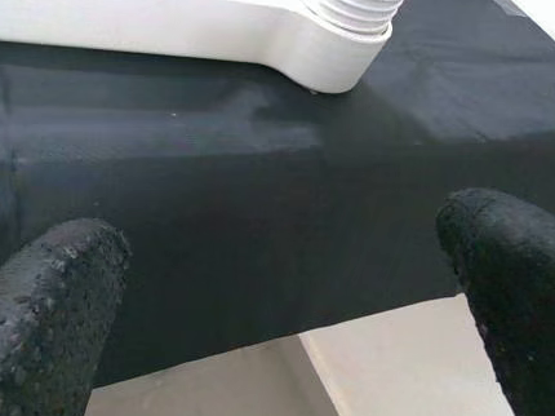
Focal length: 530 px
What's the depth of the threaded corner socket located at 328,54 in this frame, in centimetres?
26 cm
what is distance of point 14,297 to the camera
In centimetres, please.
7 cm
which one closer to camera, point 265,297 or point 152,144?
point 152,144
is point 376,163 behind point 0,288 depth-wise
yes
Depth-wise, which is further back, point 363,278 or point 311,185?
point 363,278
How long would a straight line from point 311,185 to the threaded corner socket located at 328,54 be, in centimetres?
7 cm
